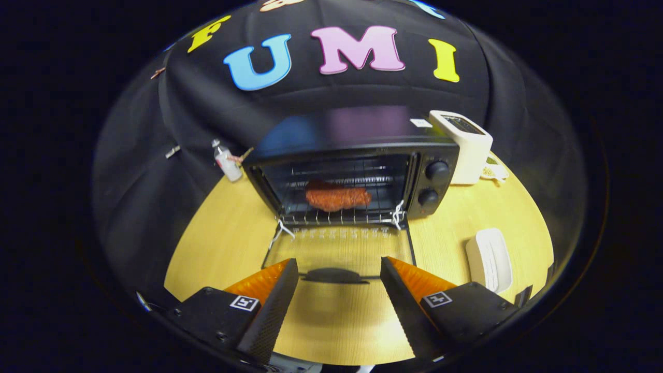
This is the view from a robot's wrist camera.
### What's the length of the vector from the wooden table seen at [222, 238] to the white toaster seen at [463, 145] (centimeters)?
64.3

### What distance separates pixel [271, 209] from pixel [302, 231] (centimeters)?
8.5

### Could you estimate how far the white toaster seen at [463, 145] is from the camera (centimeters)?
27.6

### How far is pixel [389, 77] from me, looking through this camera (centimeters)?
52.7

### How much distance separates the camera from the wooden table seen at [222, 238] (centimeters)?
36.8

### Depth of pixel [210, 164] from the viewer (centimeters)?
70.7

